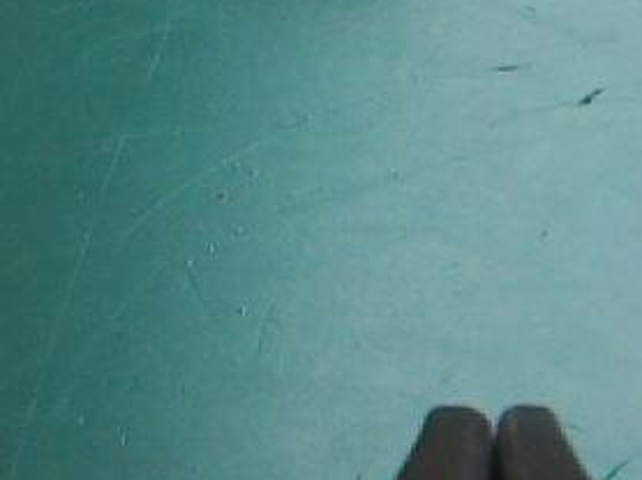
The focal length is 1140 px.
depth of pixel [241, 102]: 243 mm
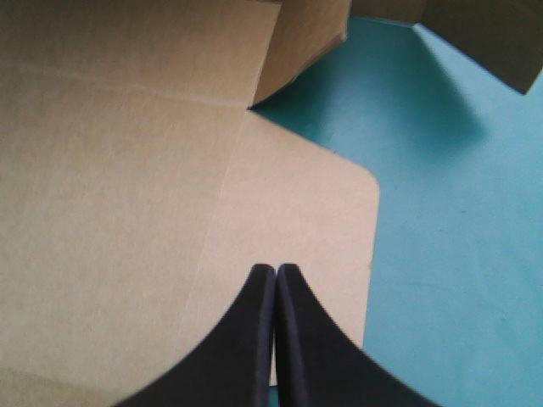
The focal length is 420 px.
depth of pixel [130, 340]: 209 mm
